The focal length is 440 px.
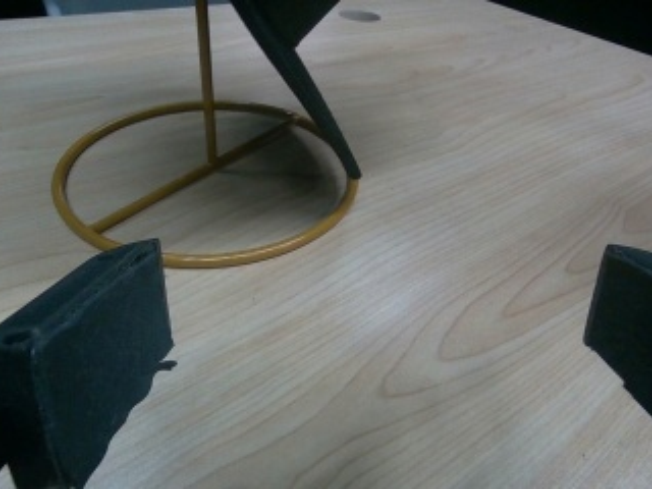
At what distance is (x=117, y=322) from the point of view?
0.073 m

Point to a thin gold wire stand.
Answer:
(202,182)

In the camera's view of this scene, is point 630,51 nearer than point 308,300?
No

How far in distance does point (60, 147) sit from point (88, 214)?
0.072 m

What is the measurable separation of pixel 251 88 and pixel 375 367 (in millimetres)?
254

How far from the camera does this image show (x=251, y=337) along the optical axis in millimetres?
166

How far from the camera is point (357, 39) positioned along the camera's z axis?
1.494ft

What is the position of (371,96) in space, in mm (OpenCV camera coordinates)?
(36, -115, 344)

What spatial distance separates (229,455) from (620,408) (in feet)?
0.446

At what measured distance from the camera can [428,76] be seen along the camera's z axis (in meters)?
0.391

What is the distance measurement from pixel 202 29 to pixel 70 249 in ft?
0.367

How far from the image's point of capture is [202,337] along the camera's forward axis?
6.49 inches

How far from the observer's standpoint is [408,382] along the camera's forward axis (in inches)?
6.16

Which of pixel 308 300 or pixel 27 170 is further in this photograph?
pixel 27 170

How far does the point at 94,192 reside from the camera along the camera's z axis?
226 millimetres

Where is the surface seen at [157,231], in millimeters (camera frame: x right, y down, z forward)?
(-78, -6, 207)

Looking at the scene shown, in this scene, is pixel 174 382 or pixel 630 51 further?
pixel 630 51

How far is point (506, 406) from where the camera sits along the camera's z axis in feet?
0.498
